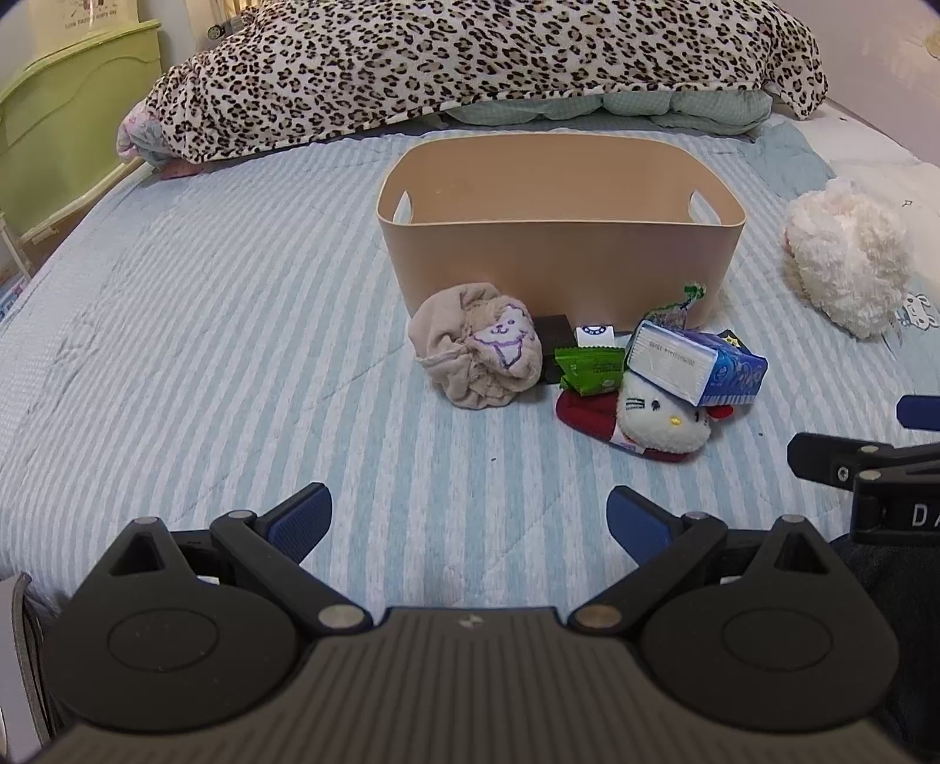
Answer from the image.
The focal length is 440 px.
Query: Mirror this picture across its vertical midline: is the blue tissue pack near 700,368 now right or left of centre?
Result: Left.
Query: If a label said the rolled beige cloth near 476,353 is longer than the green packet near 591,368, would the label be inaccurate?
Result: No.
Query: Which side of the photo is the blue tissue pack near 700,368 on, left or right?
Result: Right.
